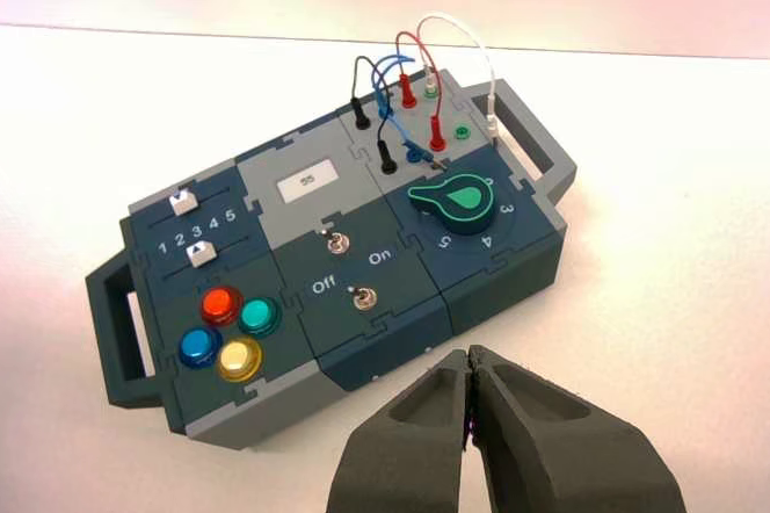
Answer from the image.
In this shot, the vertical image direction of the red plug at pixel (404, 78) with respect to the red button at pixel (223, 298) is up.
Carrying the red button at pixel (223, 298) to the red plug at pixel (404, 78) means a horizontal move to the right in the frame.
